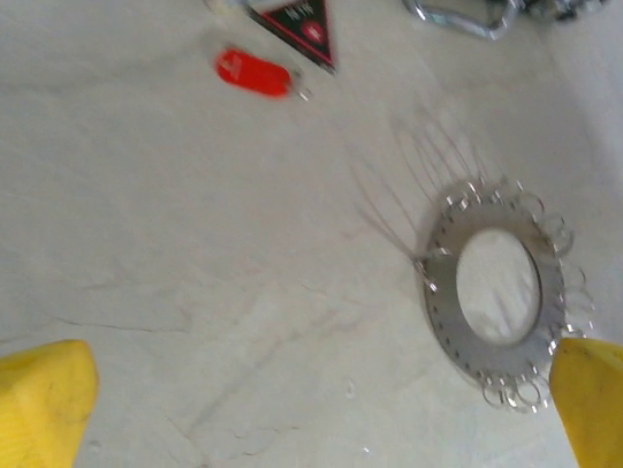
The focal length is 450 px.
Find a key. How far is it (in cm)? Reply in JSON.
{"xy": [251, 72], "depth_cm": 28.2}
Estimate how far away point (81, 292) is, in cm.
21.9
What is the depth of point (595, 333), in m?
0.372
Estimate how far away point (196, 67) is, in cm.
27.0
